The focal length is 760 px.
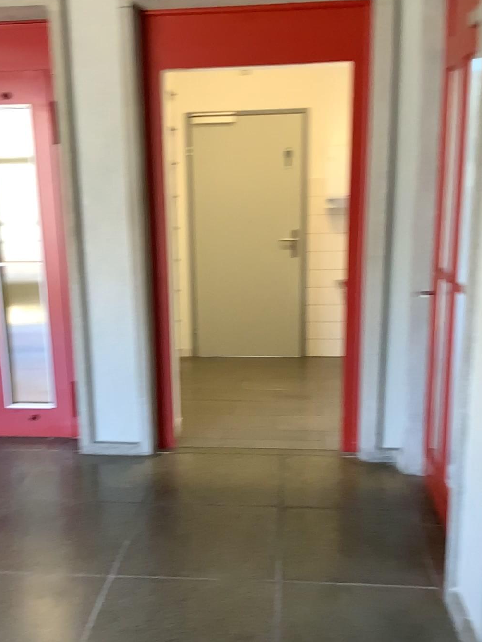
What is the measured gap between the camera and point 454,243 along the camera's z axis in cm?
316

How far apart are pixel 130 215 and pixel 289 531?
184cm

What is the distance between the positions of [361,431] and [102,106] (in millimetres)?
2227

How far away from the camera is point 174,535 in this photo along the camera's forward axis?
335 cm

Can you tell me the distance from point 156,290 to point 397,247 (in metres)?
1.31

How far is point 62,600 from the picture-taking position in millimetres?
2820

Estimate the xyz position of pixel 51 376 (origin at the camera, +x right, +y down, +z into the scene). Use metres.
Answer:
(-1.13, 0.33, 4.51)

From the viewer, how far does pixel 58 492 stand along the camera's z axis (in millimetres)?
3796

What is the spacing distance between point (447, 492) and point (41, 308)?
2645 millimetres

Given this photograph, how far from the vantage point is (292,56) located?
155 inches

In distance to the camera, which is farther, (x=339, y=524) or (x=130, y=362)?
(x=130, y=362)

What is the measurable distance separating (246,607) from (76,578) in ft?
2.31

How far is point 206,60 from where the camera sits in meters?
3.98

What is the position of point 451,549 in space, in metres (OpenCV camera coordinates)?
(0.76, 0.83, 2.75)

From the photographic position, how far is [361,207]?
4.06 metres

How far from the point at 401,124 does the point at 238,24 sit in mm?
968

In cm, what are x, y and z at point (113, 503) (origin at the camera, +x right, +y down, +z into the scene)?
(-63, 89, 368)

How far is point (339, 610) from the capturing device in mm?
2755

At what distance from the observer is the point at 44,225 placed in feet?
14.2
